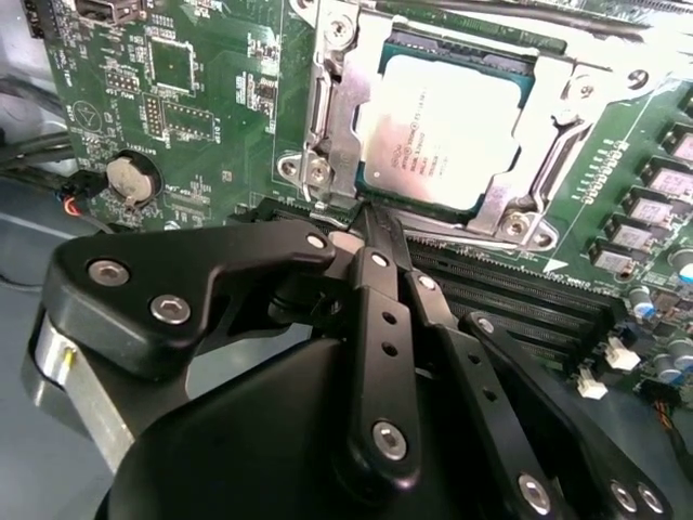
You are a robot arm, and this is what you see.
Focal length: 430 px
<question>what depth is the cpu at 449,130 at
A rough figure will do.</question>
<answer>13 cm.</answer>
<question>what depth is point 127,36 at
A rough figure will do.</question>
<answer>14 cm.</answer>
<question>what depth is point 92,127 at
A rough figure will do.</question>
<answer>17 cm.</answer>
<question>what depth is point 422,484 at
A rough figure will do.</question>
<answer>7 cm.</answer>
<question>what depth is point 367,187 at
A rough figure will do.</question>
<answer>15 cm.</answer>
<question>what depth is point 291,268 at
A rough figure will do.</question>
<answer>11 cm.</answer>
